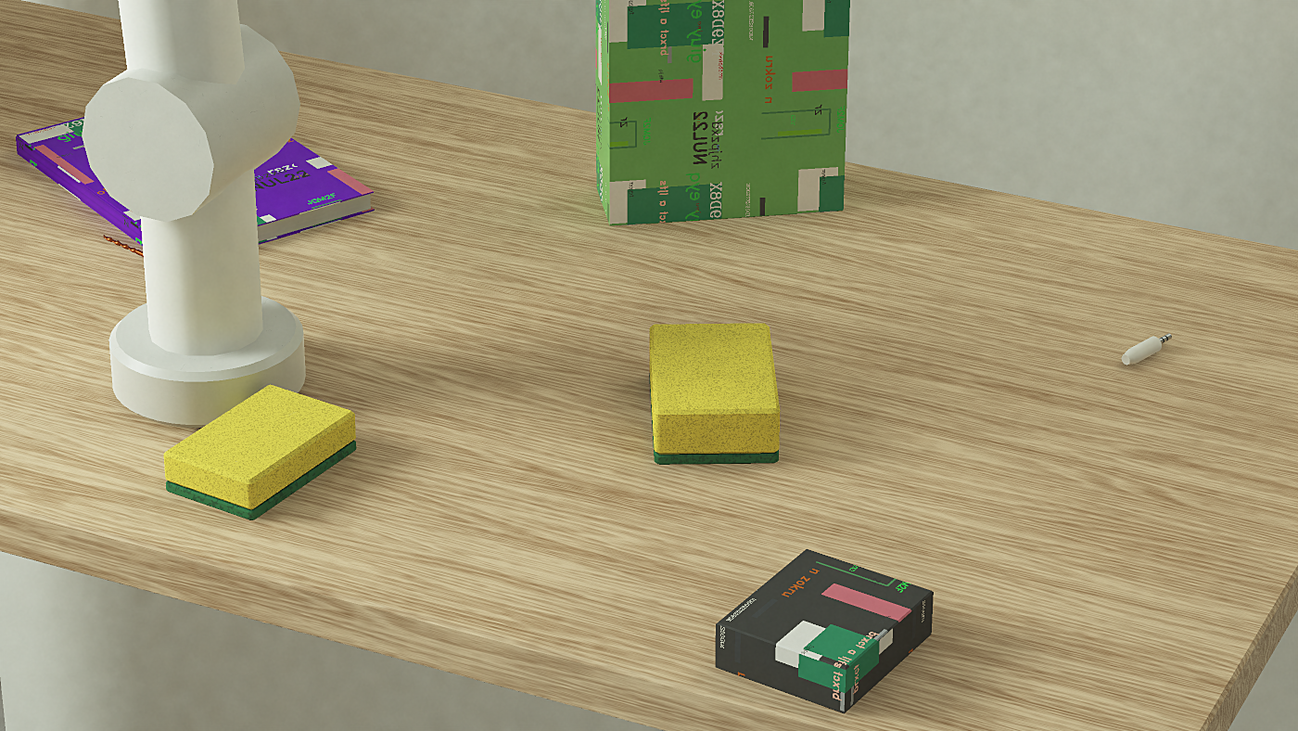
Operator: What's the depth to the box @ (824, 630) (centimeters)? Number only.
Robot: 165
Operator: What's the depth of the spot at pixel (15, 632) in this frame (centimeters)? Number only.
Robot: 300
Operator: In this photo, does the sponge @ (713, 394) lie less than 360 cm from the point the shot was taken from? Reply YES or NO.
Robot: YES.
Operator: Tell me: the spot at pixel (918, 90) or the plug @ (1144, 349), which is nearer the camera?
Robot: plug @ (1144, 349)
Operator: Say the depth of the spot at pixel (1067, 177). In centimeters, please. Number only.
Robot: 235
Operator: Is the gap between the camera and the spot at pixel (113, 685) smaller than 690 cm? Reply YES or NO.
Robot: YES.
